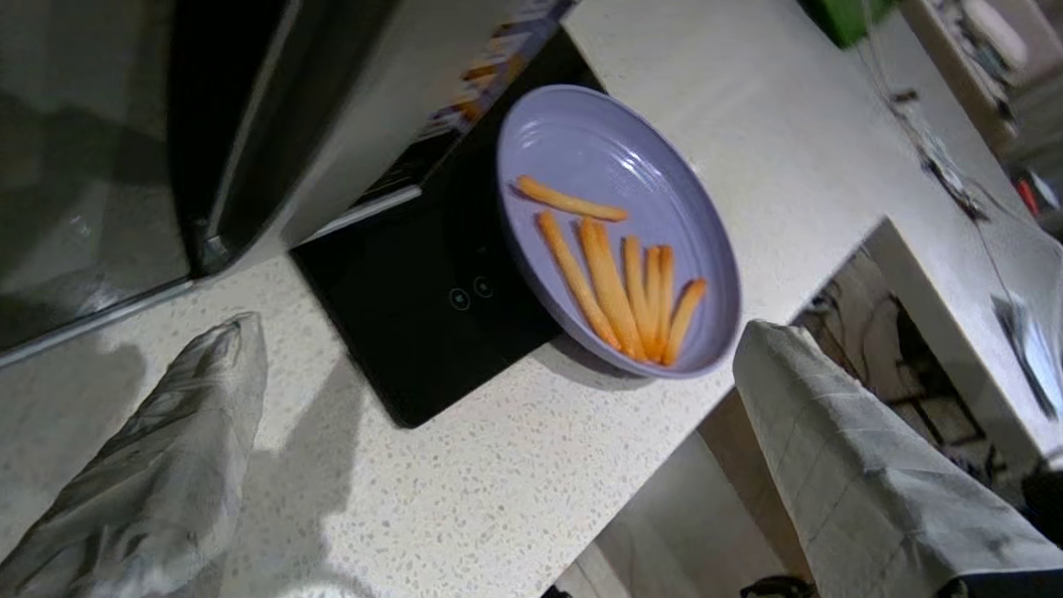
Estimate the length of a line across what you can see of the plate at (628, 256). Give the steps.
Real span ~ 19.1 cm
Edges: (528, 94), (701, 374)
Span in pixels = sqrt((701 - 528)**2 + (374 - 94)**2) = 329 px
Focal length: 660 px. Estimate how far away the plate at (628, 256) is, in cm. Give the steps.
Distance from the camera = focal length * real span / span in pixels = 660 * 19.1 / 329 = 38.3 cm
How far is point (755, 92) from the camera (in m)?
0.62
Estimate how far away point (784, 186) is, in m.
0.59
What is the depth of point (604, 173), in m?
0.42
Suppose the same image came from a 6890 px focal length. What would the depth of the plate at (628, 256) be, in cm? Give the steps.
Distance from the camera = focal length * real span / span in pixels = 6890 * 19.1 / 329 = 400.0 cm
